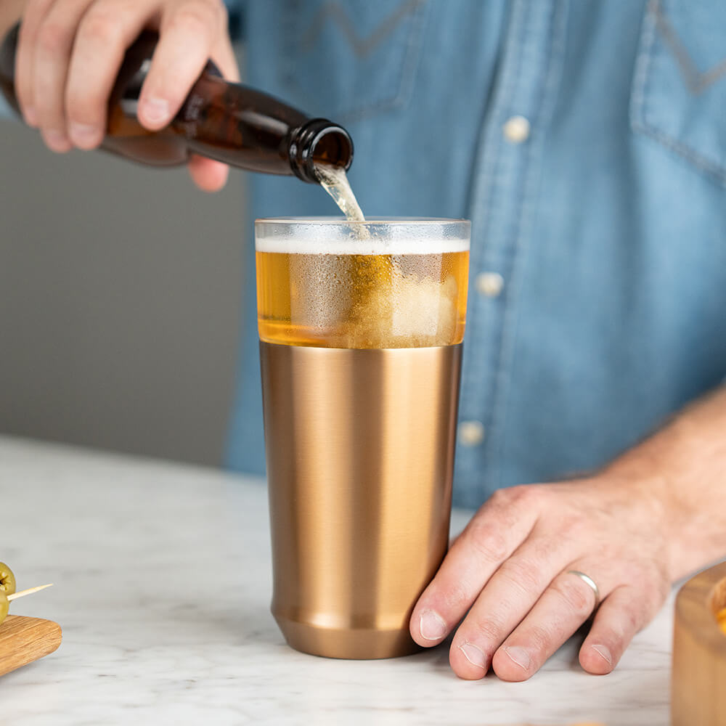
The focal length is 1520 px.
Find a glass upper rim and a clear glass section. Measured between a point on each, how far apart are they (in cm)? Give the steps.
Glass upper rim: pixel (365, 222), depth ≈ 59.5 cm
Clear glass section: pixel (362, 282), depth ≈ 59.5 cm
Gap across the image ≈ 2.3 cm
Depth gap = 59.5 - 59.5 = 0.0 cm
Distance = √(gap across the image² + depth gap²) = √(2.3² + 0.0²) = 2.3 cm
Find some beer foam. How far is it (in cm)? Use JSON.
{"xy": [359, 245], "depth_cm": 59.5}
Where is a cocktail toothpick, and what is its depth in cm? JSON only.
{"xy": [27, 592], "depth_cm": 62.5}
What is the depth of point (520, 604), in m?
0.629
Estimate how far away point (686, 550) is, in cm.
73.9
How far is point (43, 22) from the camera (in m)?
0.811
